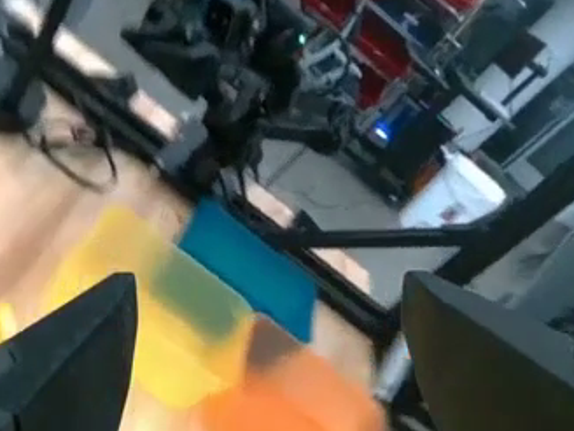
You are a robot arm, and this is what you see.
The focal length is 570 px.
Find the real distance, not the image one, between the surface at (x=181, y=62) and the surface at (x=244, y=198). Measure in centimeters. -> My estimate is 31.4cm.
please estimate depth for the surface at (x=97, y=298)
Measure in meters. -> That's 0.090m.
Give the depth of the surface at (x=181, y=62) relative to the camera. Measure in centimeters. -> The camera is 55.8cm from the surface at (x=181, y=62).
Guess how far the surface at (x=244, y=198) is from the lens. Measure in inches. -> The depth is 33.1in.
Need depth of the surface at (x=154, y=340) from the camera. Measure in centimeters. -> 50.1cm or so.
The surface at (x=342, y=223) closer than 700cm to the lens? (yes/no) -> Yes
